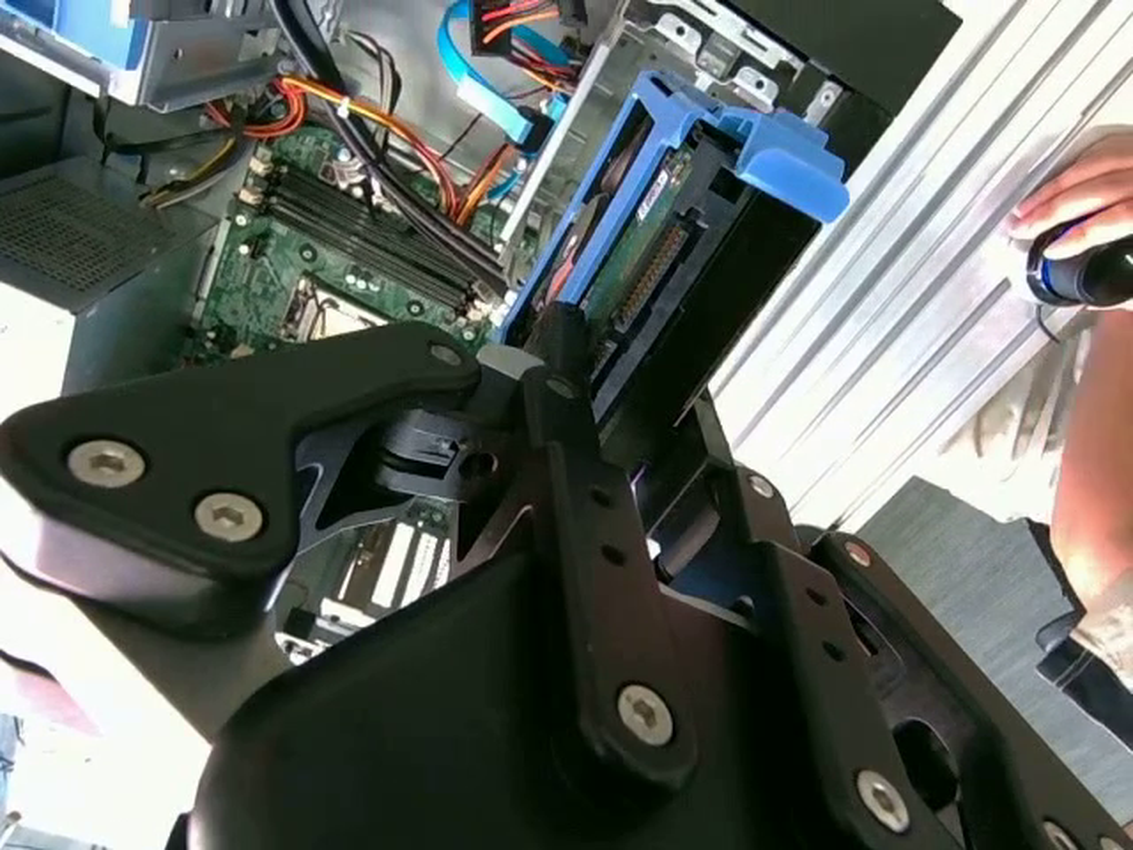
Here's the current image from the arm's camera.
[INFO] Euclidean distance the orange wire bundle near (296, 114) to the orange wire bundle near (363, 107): 7cm.
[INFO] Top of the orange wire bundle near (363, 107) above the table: 10cm.
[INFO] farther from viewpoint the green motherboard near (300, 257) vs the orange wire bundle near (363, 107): The green motherboard.
